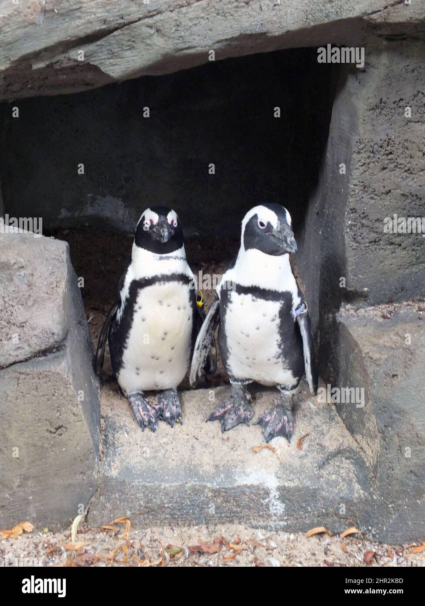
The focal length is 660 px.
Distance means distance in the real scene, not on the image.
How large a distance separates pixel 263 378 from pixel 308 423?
0.32 meters

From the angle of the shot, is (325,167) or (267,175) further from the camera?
(267,175)

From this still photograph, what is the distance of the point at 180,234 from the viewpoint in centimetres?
329

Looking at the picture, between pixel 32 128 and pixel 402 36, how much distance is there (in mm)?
2524

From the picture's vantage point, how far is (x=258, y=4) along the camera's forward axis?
2.65m

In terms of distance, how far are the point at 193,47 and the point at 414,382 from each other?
1.71 metres

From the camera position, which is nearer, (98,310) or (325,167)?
(325,167)

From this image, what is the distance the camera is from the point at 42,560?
2.77 metres

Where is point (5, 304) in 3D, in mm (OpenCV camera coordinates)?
(-855, 6, 2719)

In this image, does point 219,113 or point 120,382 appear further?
point 219,113

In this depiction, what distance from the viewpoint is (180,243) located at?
3297 mm

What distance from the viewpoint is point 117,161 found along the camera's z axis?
455 cm

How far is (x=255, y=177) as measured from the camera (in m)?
4.63

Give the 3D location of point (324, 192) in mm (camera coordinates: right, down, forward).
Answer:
(580, -576, 3420)

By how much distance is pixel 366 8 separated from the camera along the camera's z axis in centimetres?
266

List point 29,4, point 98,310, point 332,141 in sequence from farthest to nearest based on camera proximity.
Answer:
point 98,310 → point 332,141 → point 29,4

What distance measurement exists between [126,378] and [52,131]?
1.93m

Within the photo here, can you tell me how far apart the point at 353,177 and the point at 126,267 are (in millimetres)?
1241

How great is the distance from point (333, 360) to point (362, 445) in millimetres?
470

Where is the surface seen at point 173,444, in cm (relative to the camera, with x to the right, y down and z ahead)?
(-19, 68, 318)

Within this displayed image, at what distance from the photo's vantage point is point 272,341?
3.20 m

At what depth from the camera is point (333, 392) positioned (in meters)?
3.35

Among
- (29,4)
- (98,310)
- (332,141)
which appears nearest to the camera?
(29,4)
